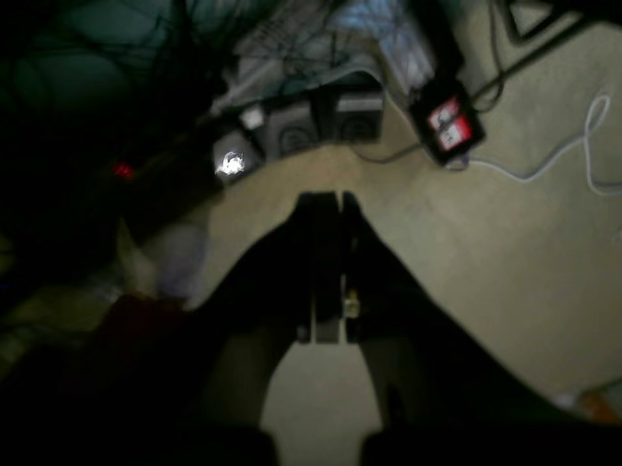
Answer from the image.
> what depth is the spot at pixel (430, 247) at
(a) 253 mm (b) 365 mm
b
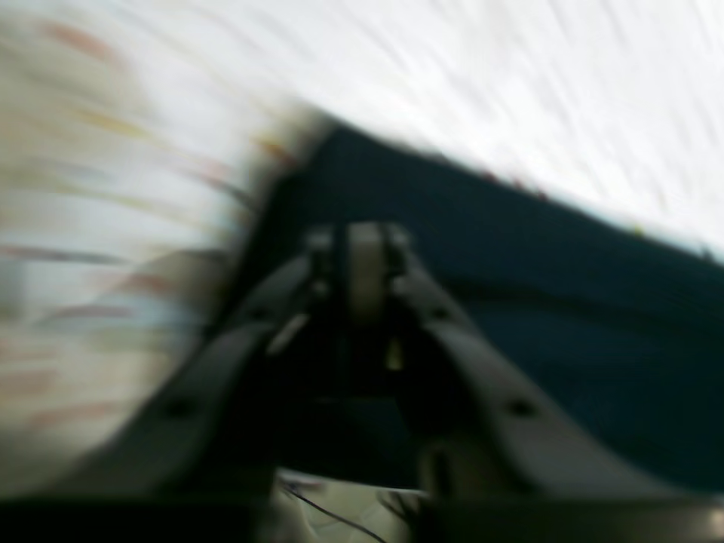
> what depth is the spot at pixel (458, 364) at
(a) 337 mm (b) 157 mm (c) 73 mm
c
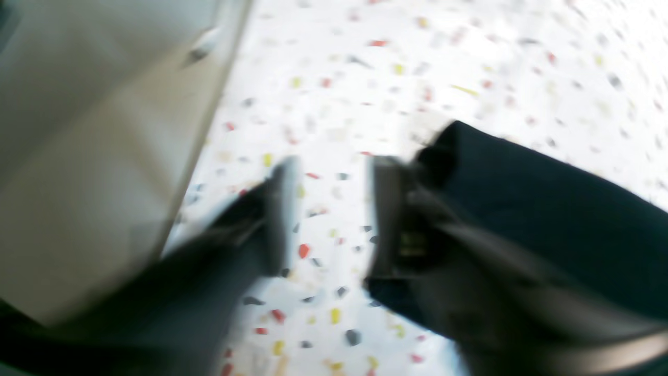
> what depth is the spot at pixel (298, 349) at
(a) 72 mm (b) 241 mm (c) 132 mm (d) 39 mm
b
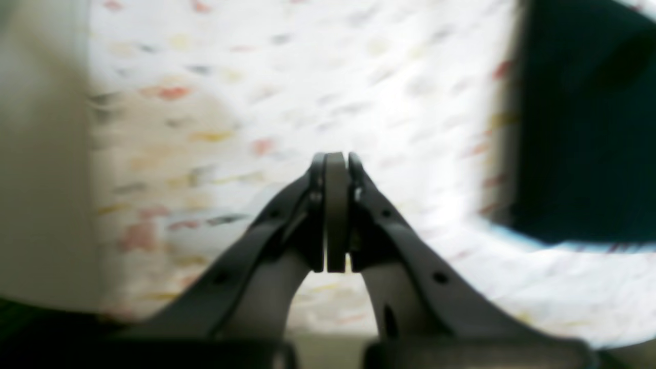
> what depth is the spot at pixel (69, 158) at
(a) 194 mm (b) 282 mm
a
